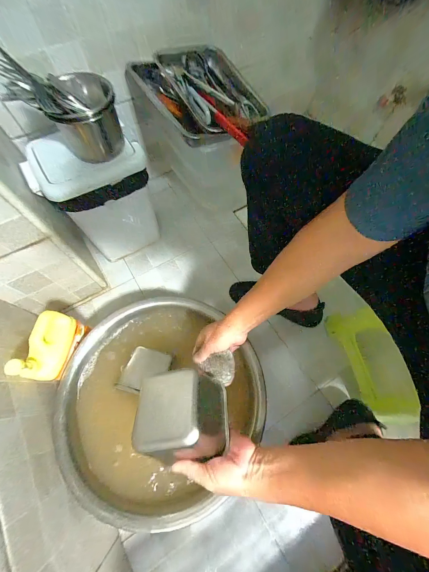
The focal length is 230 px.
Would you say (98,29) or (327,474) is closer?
(327,474)

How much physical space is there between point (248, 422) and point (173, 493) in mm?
204

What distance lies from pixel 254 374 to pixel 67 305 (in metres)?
0.595

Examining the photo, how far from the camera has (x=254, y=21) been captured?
1.232 feet

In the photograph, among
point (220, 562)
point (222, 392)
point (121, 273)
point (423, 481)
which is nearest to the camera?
point (423, 481)

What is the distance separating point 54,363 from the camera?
0.530 m

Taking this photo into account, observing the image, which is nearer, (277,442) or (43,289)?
(277,442)

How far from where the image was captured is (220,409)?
1.403 ft

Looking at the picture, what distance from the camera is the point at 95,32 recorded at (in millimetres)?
508

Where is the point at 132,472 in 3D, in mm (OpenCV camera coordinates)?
(-172, 393, 494)

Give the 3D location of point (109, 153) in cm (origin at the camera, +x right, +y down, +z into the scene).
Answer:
(-24.6, -31.1, 55.1)

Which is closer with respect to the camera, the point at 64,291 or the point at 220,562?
the point at 220,562

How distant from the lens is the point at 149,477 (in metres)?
0.492

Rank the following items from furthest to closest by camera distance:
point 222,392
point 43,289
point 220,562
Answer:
point 43,289
point 220,562
point 222,392

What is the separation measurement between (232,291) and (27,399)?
1.910 ft

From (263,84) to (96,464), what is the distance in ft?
3.024

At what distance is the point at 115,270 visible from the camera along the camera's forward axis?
31.67 inches

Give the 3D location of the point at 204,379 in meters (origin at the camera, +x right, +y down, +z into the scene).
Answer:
(-0.019, 0.183, 0.462)

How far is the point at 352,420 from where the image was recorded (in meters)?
0.560

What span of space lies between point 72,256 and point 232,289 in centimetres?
47.1

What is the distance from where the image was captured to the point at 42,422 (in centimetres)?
49.0

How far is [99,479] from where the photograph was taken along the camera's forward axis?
1.551ft

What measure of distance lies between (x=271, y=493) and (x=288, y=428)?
0.303m
